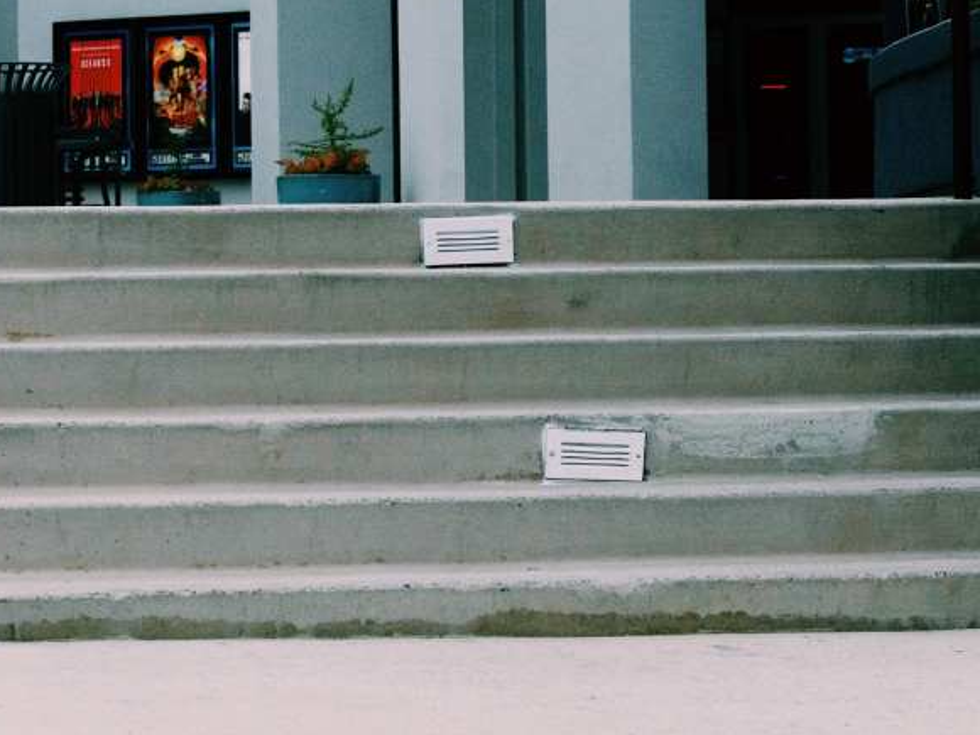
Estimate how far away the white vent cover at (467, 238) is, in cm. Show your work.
Opposite edges: (420, 243), (515, 240)
Real size ≈ 25.5 cm
Size in the image = √((515 - 420)² + (243 - 240)²) = 95 px
Focal length ≈ 2630 px
Depth = focal length × real size / size in the image = 2630 × 25.5 / 95 = 705.9 cm
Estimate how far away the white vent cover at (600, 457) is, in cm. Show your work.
Opposite edges: (540, 452), (646, 456)
Real size ≈ 26.1 cm
Size in the image = √((646 - 540)² + (456 - 452)²) = 106 px
Depth = focal length × real size / size in the image = 2630 × 26.1 / 106 = 647.6 cm
